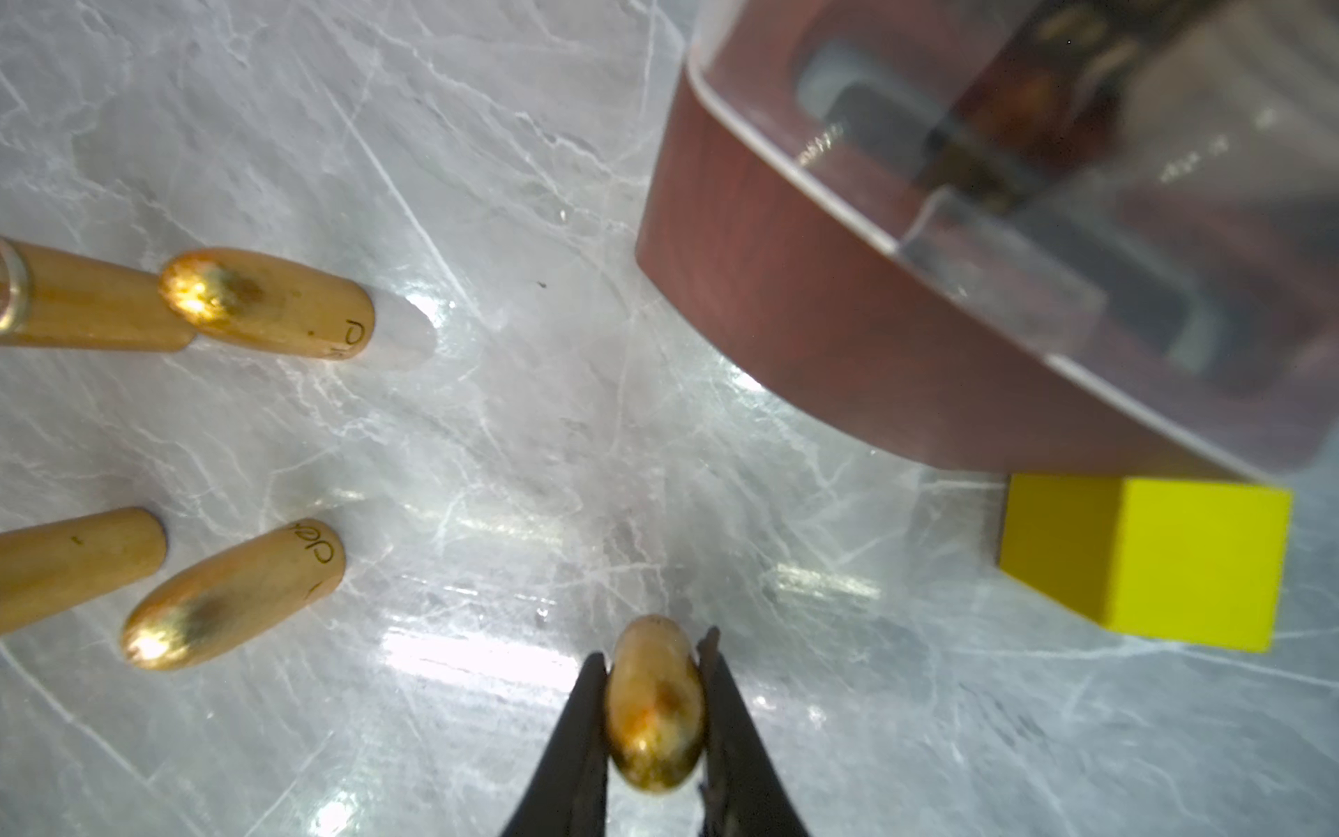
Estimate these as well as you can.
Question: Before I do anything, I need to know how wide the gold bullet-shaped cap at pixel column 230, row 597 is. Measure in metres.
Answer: 0.017

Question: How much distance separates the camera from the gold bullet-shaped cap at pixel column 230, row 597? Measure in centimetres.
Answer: 9.1

